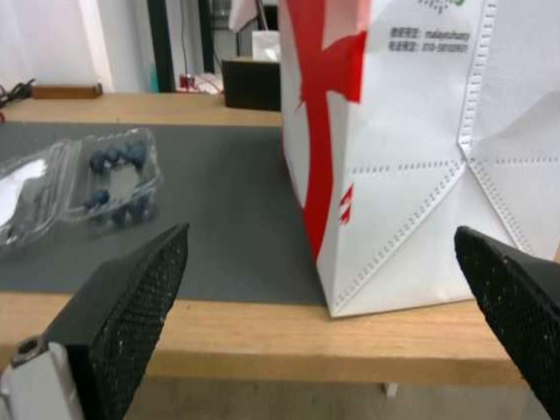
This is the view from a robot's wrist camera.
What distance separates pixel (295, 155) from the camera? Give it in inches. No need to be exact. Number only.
13
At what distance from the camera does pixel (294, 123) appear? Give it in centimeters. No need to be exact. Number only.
31
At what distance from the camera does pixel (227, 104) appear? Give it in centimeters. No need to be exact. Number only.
73
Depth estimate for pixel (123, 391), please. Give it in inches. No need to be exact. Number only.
3
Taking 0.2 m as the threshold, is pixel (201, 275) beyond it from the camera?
Yes
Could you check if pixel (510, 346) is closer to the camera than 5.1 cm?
No
